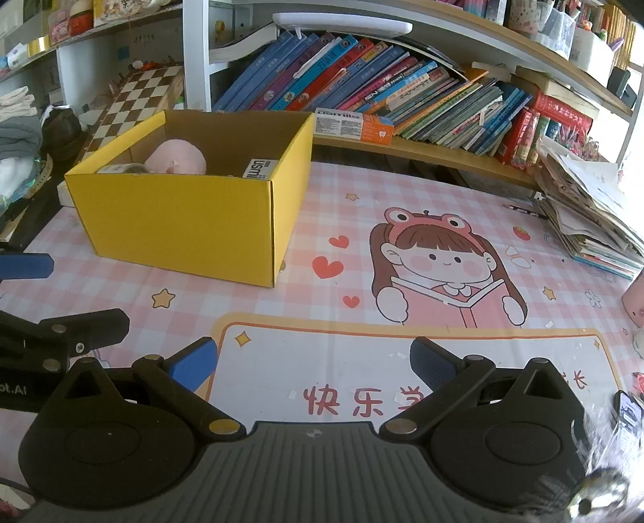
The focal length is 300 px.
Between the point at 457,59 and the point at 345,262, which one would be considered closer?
the point at 345,262

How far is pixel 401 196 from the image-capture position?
45.4 centimetres

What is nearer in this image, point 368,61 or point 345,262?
point 345,262

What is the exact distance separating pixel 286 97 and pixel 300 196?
267mm

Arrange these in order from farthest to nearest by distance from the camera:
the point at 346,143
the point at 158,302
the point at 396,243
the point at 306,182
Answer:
the point at 346,143
the point at 306,182
the point at 396,243
the point at 158,302

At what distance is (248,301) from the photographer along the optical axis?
28.7 cm

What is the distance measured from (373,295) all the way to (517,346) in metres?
0.177

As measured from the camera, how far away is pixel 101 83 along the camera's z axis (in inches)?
21.96

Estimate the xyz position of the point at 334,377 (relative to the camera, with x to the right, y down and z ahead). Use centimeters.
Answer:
(1.8, 9.2, 23.7)

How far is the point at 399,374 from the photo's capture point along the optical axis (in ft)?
0.794

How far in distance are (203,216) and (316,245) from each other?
148 mm

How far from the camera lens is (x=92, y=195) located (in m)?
0.242

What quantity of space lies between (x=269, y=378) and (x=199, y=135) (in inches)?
14.33

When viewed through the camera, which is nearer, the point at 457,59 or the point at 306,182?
the point at 306,182

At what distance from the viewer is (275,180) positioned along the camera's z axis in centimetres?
22.8

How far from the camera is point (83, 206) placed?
0.833 ft

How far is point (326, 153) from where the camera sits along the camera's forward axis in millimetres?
595

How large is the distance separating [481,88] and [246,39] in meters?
0.456

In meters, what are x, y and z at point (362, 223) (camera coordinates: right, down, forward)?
(0.067, -0.059, 0.393)

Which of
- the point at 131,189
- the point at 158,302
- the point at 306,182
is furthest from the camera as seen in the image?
the point at 306,182

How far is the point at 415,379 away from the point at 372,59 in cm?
52.7

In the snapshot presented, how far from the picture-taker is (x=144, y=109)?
1.377 feet

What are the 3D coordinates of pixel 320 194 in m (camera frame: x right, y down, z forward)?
(0.012, -0.109, 0.435)
